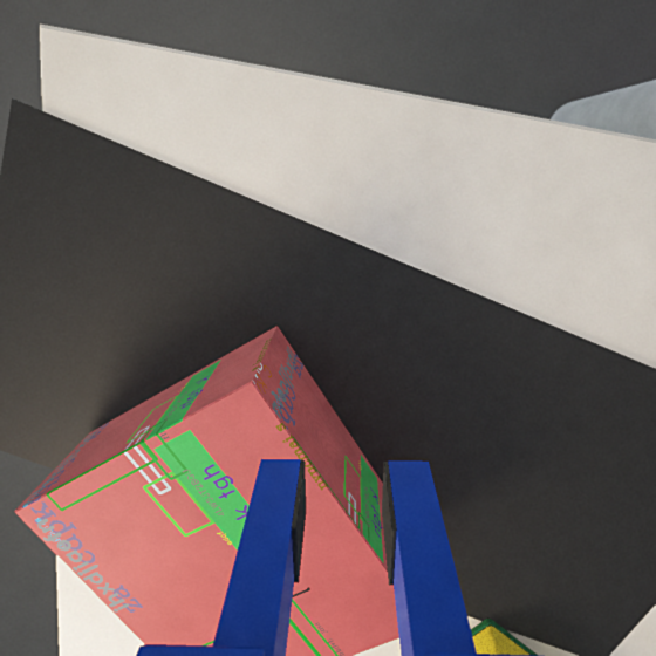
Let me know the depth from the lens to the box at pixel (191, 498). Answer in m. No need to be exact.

0.26m

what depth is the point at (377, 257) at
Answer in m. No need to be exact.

0.29m

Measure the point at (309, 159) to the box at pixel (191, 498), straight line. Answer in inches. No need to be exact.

8in

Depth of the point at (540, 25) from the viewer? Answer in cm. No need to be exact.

77cm

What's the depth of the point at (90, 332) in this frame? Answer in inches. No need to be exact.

12in

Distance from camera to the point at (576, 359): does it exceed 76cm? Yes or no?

no

